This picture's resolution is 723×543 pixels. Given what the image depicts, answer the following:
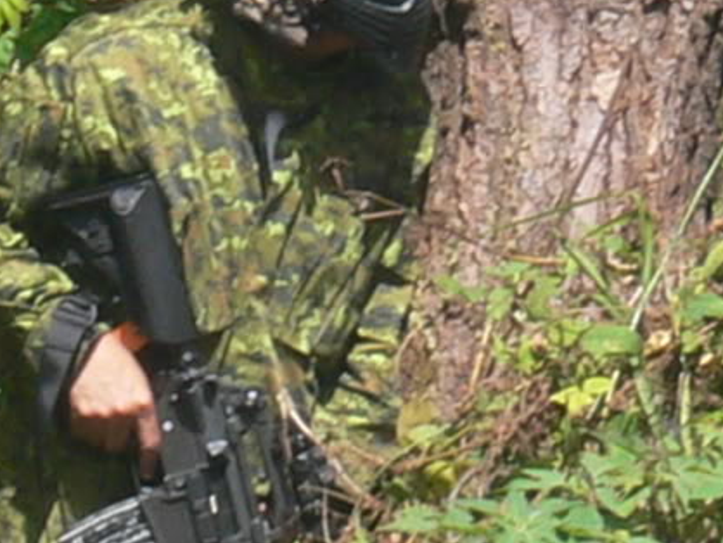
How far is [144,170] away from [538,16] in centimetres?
65

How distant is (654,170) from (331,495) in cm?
70

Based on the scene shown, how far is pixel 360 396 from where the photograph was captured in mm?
8220

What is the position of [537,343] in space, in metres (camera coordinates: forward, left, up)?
(6.99, -0.24, -0.10)

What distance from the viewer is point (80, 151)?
25.7 feet

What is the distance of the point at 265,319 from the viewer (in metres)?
8.06

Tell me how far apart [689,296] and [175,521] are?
1259 millimetres

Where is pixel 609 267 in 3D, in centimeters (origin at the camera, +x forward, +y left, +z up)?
(730, -35, 1)

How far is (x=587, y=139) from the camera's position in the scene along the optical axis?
781 cm

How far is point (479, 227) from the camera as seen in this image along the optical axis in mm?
7942

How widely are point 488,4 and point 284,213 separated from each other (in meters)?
0.47

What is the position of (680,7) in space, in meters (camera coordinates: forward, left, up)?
(7.79, -0.49, 0.40)

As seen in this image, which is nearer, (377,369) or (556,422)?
(556,422)

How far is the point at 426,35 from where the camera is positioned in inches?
308

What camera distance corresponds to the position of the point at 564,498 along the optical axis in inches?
237

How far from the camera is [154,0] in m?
8.43

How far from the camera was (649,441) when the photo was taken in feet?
22.0

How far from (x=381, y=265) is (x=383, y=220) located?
0.25 ft

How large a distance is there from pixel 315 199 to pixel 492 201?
30 centimetres
